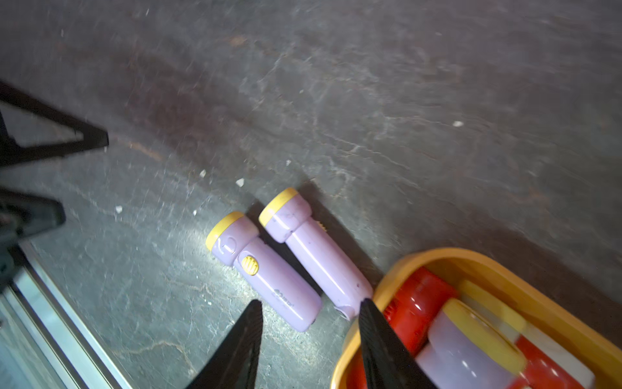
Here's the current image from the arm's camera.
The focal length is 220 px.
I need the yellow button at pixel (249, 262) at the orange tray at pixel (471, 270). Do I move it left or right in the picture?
right
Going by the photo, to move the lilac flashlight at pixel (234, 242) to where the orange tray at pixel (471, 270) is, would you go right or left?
right
